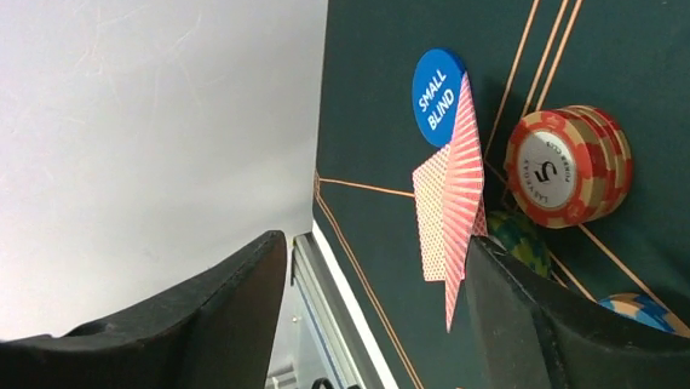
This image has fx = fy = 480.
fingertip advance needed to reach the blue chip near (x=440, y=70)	10.6 cm
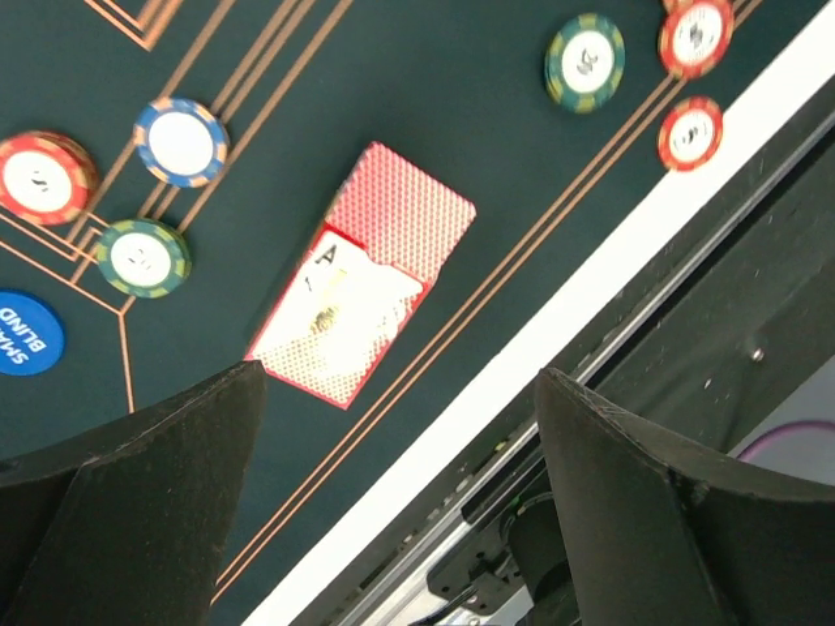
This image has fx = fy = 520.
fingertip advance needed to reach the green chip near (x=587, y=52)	18.0 cm
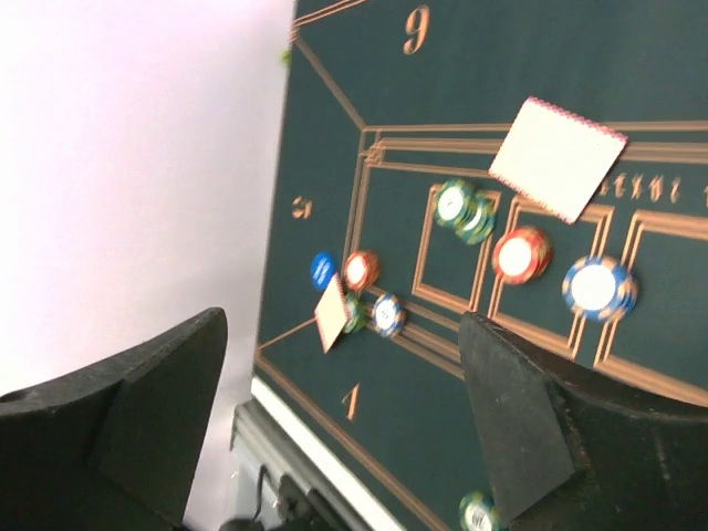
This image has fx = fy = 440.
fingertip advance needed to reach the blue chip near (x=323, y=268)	27.8 cm
